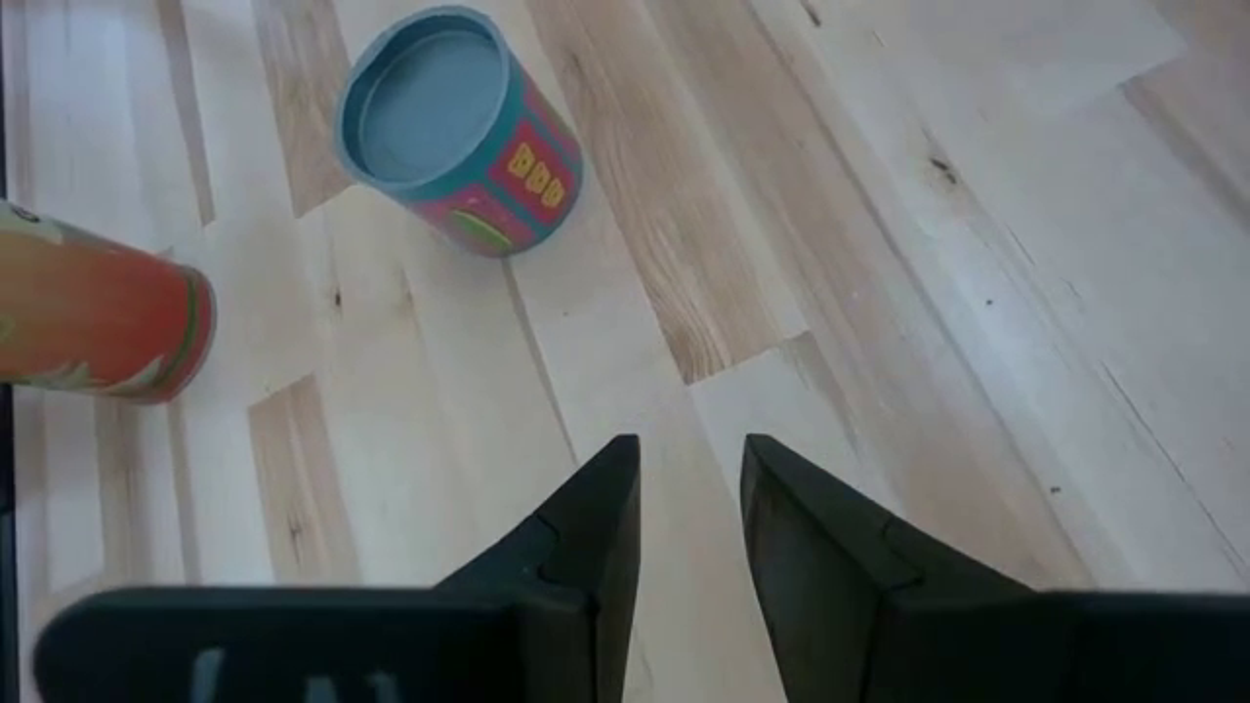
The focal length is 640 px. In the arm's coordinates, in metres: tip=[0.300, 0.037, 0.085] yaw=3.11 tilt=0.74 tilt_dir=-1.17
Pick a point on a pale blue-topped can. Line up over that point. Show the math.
Pale blue-topped can: at (459, 133)
Spot straight below the gripper: (778, 505)
Offset right in the picture ≈ -0.082 m
Offset up in the picture ≈ 0.111 m
Picture right, in the arm's axes = (cos(yaw), sin(yaw)) = (cos(3.11), sin(3.11)) = (-1.000, 0.032)
Picture up, in the arm's axes = (-sin(yaw), cos(yaw)) = (-0.032, -1.000)
Move = offset right × picture right + offset up × picture up = -0.082 × (-1.000, 0.032) + 0.111 × (-0.032, -1.000) = (0.078, -0.114) m
Goal = tip + move = (0.300, 0.037) + (0.078, -0.114) = (0.378, -0.077) m
Distance to move = √(0.078² + (-0.114)²) = 0.138 m
Already lined up (within 0.02 m)? 0.138 ≥ 0.02, so no
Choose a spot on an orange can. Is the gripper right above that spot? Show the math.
Orange can: at (102, 311)
Spot straight below the gripper: (778, 505)
Offset right in the picture ≈ -0.240 m
Offset up in the picture ≈ 0.073 m
Picture right, in the arm's axes = (cos(yaw), sin(yaw)) = (cos(3.11), sin(3.11)) = (-1.000, 0.032)
Picture up, in the arm's axes = (-sin(yaw), cos(yaw)) = (-0.032, -1.000)
Move = offset right × picture right + offset up × picture up = -0.240 × (-1.000, 0.032) + 0.073 × (-0.032, -1.000) = (0.238, -0.081) m
Goal = tip + move = (0.300, 0.037) + (0.238, -0.081) = (0.538, -0.044) m
Distance to move = √(0.238² + (-0.081)²) = 0.251 m
Lined up (within 0.02 m)? 0.251 ≥ 0.02, so no
